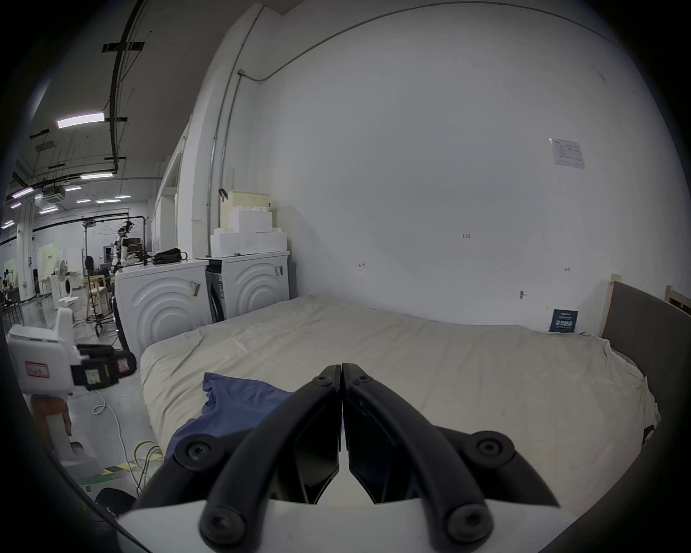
Checking: how far is point (474, 275) from my camera right now?
Answer: about 0.958 meters
I want to know how far point (252, 301) is from point (389, 104).
Answer: about 1.642 meters
Please compute the straight-line distance between point (506, 182) and point (297, 281).
Answer: about 1.659 meters
